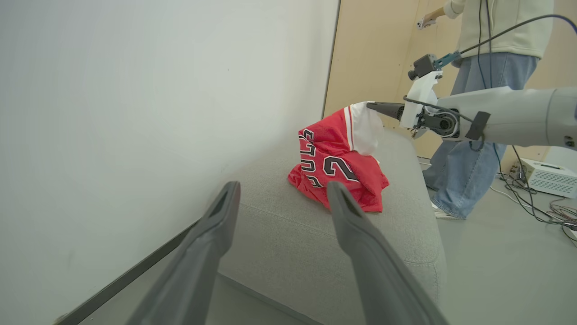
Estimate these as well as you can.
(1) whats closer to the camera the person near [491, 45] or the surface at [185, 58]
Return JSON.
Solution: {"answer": "surface at [185, 58]"}
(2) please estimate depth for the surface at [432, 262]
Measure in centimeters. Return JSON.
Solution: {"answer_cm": 39.5}
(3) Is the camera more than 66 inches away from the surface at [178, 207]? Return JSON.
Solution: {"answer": false}
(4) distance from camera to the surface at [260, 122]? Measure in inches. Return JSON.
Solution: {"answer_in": 45.6}
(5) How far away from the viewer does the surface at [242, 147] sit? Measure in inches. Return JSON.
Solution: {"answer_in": 42.0}
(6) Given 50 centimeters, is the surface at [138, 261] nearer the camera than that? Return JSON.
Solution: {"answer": false}
